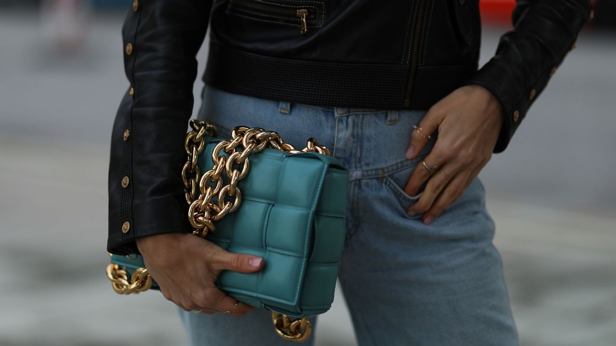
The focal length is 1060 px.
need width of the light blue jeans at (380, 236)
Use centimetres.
31.1 cm
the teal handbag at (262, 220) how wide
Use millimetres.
245 mm
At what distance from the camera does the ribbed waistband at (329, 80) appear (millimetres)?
1235 mm
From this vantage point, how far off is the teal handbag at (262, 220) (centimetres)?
118.6 cm
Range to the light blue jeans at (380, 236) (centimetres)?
126.9 cm
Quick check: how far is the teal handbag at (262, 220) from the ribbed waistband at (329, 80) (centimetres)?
18.4 cm
